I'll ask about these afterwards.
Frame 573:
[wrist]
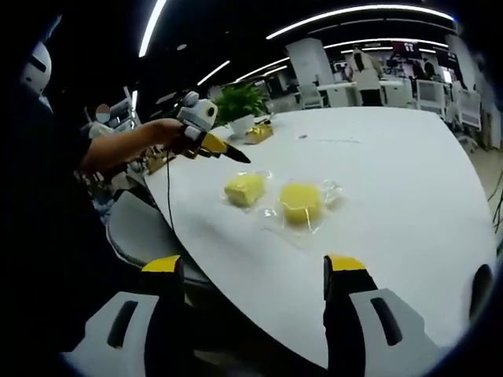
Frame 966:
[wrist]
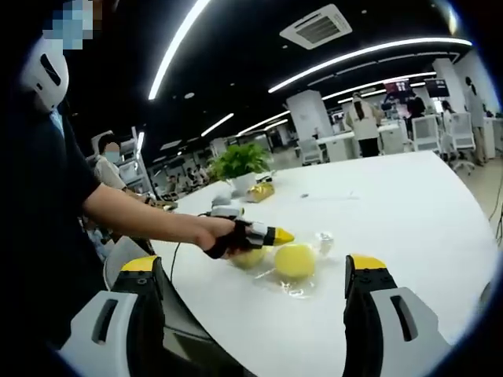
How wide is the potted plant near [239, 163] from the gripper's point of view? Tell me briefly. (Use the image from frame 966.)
It measures about 290 millimetres.

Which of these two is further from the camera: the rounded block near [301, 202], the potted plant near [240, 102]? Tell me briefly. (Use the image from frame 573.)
The potted plant, I'd say.

